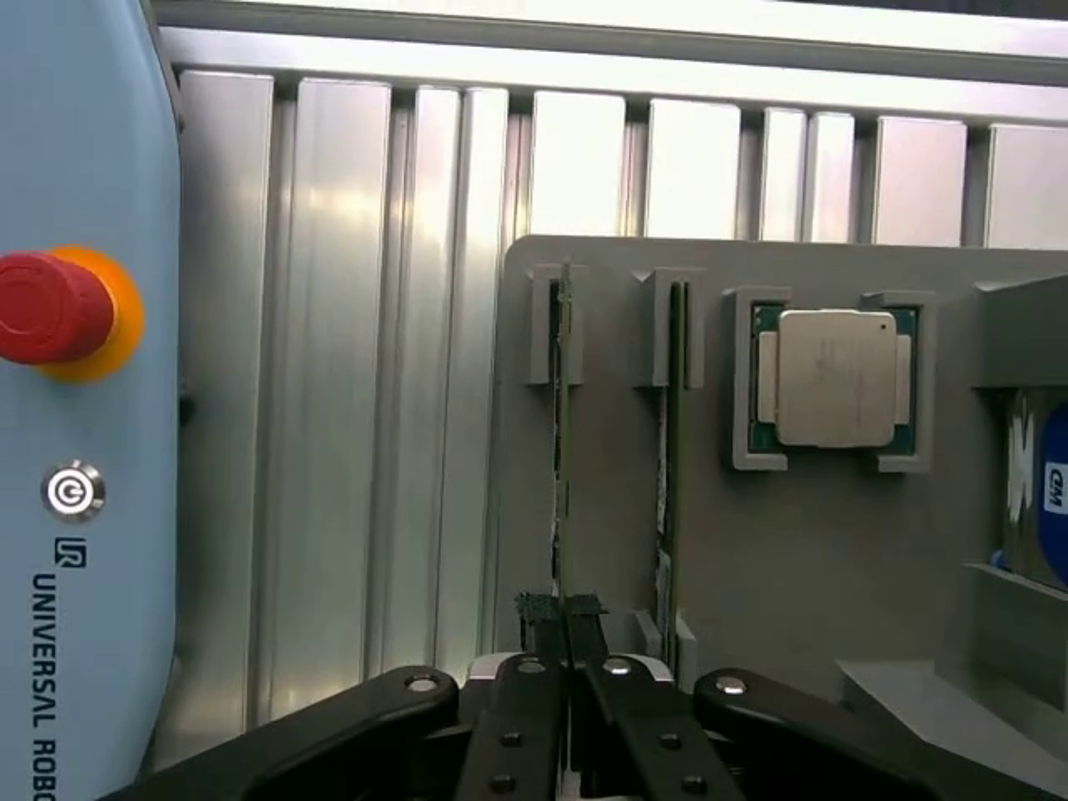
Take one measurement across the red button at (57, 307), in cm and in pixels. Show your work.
Physical size ≈ 2.6 cm
Edges: (57, 259), (57, 361)
Size in pixels = 361 − 259 = 102 px
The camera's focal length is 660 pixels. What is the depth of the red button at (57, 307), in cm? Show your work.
Depth = focal length × physical size ÷ size in pixels = 660 × 2.6 ÷ 102 = 16.8 cm
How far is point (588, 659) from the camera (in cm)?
11.4
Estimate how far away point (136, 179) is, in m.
0.181
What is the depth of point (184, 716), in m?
0.223
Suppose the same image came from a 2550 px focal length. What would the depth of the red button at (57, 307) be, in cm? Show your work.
Depth = focal length × physical size ÷ size in pixels = 2550 × 2.6 ÷ 102 = 65.0 cm
